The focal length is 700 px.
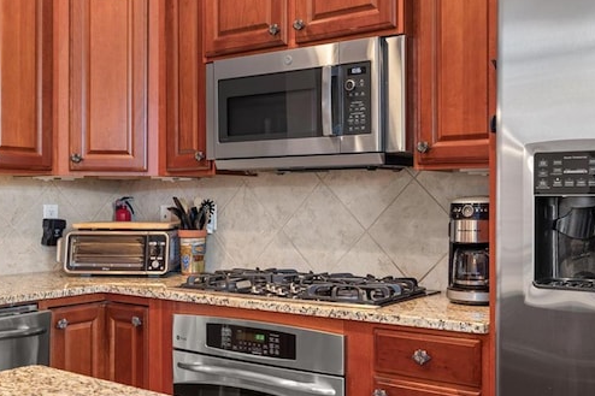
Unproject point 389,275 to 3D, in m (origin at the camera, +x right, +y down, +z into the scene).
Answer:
(0.39, 0.33, 2.96)

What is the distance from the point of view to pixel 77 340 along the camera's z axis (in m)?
2.93

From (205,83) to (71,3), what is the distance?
0.77 metres

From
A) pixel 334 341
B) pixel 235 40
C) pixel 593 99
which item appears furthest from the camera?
pixel 235 40

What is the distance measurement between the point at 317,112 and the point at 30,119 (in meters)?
1.35

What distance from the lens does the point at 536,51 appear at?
1.91 m

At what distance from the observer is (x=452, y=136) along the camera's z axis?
96.8 inches

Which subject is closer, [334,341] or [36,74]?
[334,341]

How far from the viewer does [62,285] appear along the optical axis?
299 centimetres

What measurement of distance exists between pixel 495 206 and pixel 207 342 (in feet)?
4.15

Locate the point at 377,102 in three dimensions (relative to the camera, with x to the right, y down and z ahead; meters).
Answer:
(0.29, -0.34, 2.56)

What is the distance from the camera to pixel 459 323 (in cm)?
213

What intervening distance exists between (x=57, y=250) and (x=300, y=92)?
1610mm

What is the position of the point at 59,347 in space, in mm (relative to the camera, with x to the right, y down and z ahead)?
(-978, 614, 2871)

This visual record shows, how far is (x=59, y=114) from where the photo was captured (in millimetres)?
3254

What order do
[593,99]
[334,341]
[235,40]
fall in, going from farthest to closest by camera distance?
[235,40] → [334,341] → [593,99]

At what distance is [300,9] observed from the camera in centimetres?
278

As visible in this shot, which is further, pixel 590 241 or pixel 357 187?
pixel 357 187

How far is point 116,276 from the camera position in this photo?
3.29 metres

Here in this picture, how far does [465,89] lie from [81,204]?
2.22 metres

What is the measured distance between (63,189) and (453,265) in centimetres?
216

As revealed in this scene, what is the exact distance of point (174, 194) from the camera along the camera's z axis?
3.69 metres

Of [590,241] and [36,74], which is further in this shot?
[36,74]
